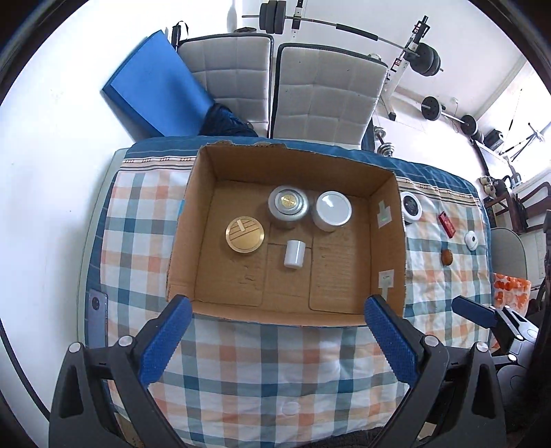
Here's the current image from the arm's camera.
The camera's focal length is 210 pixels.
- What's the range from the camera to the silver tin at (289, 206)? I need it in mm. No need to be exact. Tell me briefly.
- Around 338 mm.
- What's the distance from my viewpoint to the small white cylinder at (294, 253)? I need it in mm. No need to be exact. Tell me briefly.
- Roughly 348 mm from the viewpoint.
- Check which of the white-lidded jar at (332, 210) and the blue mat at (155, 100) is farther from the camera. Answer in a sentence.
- The blue mat is deeper.
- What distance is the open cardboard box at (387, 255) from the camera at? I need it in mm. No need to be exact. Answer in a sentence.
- The open cardboard box at (387, 255) sits about 323 mm away.
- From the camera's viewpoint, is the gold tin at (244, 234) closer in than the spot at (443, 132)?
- yes
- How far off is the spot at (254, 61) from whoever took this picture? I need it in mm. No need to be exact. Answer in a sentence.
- It's about 565 mm away.
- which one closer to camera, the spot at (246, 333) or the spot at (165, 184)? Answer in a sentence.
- It's the spot at (246, 333).
